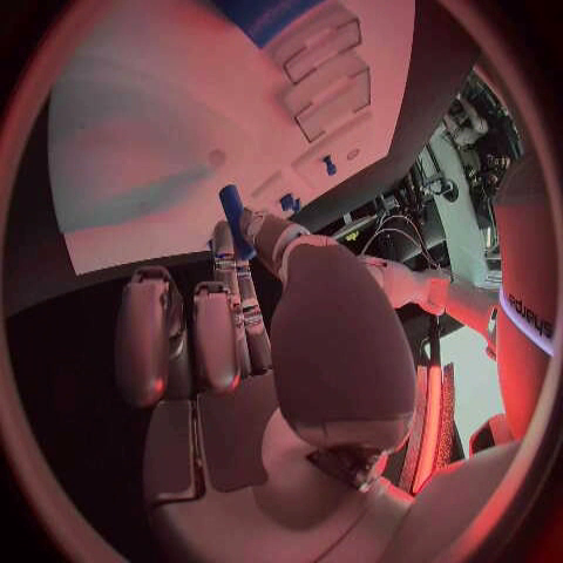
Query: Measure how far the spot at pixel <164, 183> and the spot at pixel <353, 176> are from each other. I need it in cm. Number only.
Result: 34.6
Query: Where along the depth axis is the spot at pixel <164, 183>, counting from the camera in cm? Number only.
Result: 11.2
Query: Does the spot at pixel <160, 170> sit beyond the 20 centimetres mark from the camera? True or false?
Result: false
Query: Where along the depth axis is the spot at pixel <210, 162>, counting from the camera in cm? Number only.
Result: 12.3
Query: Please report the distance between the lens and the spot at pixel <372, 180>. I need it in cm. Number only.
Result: 36.1
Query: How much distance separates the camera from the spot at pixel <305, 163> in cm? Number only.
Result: 18.7
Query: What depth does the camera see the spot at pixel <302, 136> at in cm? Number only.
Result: 14.3
